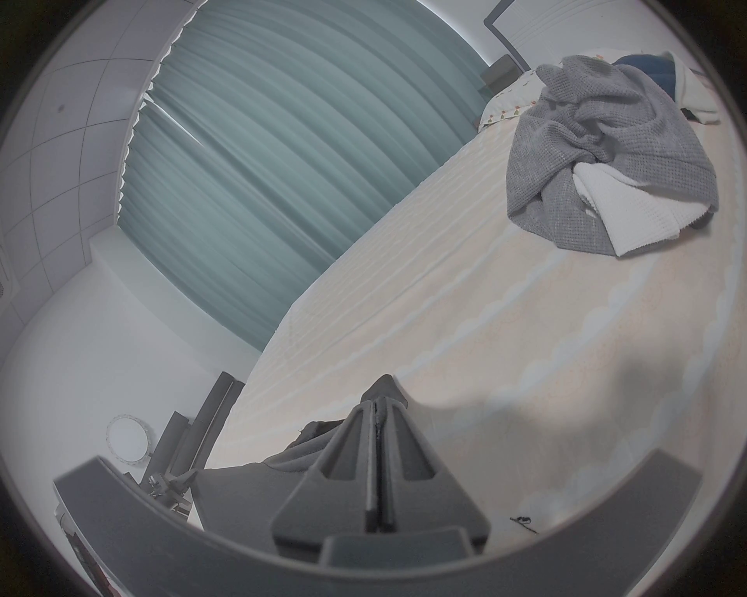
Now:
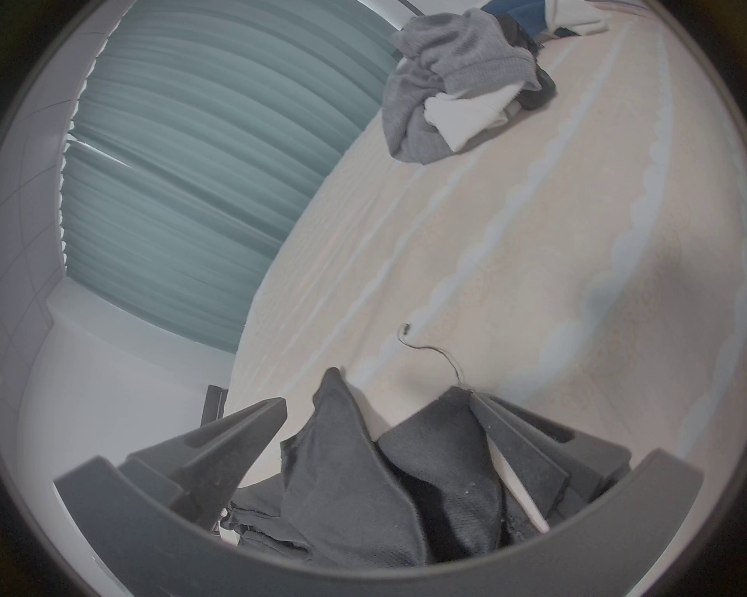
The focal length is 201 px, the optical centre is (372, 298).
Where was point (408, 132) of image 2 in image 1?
[544, 197]
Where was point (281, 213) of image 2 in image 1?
[340, 230]
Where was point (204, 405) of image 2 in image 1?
[211, 389]
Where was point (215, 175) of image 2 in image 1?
[283, 176]
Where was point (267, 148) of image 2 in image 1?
[339, 161]
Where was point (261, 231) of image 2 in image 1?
[316, 241]
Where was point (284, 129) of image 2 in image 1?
[360, 146]
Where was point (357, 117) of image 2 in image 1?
[436, 149]
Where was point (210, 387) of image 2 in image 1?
[223, 374]
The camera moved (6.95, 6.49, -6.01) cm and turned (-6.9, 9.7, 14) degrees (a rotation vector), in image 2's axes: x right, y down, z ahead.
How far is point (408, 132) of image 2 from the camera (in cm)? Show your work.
Same point in image 1: (544, 197)
Lens distortion: too large to triangulate
Estimated depth: about 22.1 cm
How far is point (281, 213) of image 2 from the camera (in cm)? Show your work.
Same point in image 1: (340, 230)
Lens distortion: too large to triangulate
Estimated depth: about 132.1 cm
